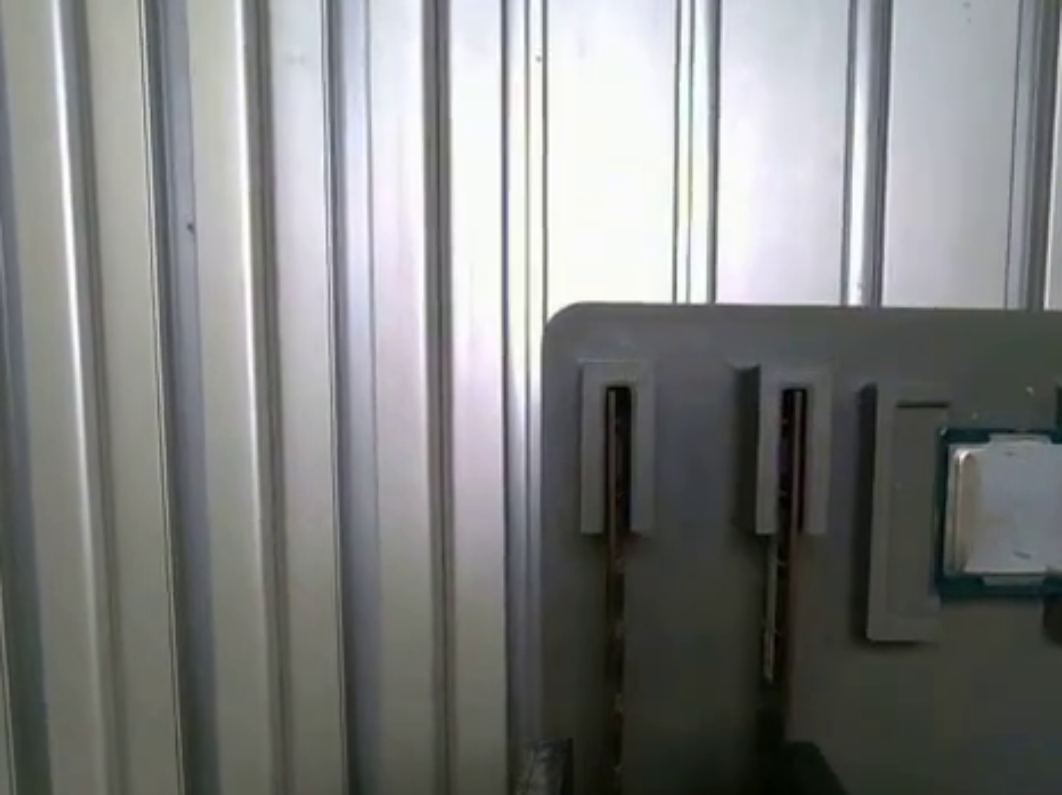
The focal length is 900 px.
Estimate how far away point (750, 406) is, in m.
0.199
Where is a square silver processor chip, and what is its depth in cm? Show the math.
Location: (1019, 486)
Edges: (1013, 584), (1020, 434)
Size in the image = √((1020 − 1013)² + (584 − 434)²) = 150 px
Real size ≈ 3.3 cm
Depth = focal length × real size / size in the image = 900 × 3.3 / 150 = 19.8 cm
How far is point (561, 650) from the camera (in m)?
0.206
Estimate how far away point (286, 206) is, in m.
0.201
